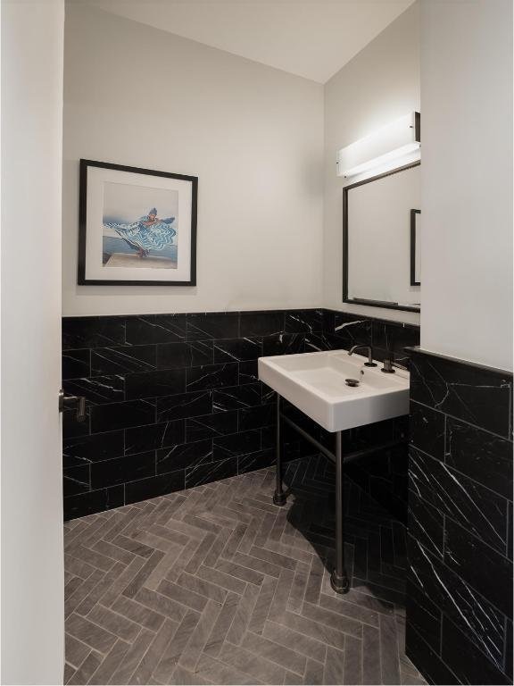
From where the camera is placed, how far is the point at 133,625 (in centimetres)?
159

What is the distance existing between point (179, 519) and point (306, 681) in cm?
118

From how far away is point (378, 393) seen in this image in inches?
70.0

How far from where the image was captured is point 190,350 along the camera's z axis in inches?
101

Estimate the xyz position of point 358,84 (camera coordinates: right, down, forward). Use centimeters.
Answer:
(71, -181, 252)

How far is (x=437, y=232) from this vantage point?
4.31 ft

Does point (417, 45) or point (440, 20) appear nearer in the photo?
point (440, 20)

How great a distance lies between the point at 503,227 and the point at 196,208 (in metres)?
1.93

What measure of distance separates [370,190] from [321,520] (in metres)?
2.20

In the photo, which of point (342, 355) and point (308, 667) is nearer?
point (308, 667)

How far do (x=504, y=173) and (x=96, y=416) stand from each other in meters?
2.38

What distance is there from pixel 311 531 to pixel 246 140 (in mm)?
2707

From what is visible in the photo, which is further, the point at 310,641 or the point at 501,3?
the point at 310,641

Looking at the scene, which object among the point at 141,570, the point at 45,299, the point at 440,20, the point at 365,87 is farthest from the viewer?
the point at 365,87

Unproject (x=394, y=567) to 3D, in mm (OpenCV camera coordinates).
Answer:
(737, 1200, 1923)

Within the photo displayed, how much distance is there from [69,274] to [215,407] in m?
1.32

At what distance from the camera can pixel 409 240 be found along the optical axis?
217 cm

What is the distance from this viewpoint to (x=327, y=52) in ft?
8.27

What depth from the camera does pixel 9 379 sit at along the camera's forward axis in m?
0.61

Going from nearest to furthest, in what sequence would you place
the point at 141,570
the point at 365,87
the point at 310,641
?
the point at 310,641, the point at 141,570, the point at 365,87

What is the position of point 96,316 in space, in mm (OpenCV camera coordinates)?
(-1021, -168, 2291)

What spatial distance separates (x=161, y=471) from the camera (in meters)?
2.54

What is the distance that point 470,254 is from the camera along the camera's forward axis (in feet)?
3.91
